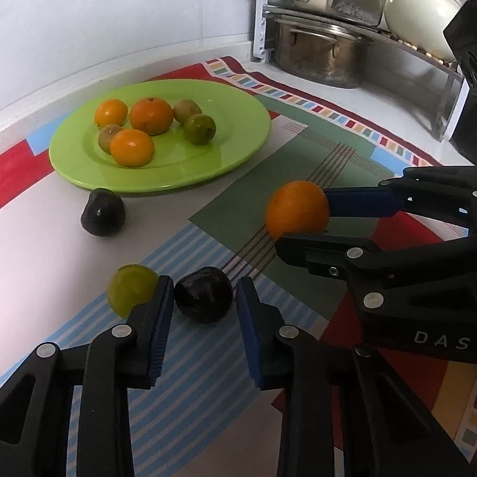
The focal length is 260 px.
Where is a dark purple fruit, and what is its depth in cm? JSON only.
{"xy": [104, 215], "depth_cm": 14.7}
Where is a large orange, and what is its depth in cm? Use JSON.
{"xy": [132, 147], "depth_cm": 18.3}
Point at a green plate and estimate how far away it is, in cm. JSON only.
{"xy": [241, 117], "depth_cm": 23.8}
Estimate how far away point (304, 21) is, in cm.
29.9
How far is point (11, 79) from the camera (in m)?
0.190
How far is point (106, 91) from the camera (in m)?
0.280
